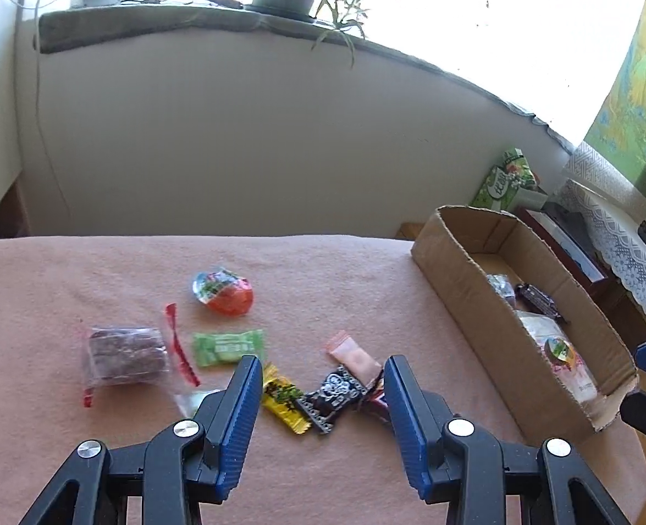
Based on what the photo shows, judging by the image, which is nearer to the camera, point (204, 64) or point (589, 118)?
point (204, 64)

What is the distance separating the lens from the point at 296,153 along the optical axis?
0.686 meters

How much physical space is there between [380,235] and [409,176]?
0.636 feet

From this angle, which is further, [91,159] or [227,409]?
[91,159]

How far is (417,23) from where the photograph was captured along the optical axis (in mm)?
1202

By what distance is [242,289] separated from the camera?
0.791 ft

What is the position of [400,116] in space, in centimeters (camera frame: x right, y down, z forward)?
(17.3, -32.9, 69.6)

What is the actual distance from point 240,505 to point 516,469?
148 millimetres

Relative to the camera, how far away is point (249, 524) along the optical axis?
13.7 centimetres

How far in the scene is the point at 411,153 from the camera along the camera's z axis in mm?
776

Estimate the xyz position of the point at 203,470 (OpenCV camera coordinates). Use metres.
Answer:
(-0.028, 0.048, 0.064)

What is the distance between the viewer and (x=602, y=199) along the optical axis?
105.5 centimetres

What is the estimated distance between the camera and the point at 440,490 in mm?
61

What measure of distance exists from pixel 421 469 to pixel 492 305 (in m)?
0.215

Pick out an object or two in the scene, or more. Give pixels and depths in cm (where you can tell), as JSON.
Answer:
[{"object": "jelly cup", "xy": [222, 290], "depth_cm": 23.5}, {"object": "brown cake pack", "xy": [127, 354], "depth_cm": 16.0}, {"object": "pink sachet", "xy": [355, 357], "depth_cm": 23.8}, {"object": "pink cloth", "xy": [54, 461]}, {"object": "yellow candy", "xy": [283, 397], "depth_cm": 19.5}, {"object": "green candy", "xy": [228, 345], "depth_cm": 21.5}]

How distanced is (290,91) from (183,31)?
23.6cm

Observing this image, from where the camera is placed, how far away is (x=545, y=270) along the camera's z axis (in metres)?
0.353

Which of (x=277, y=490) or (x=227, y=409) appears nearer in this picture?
(x=227, y=409)
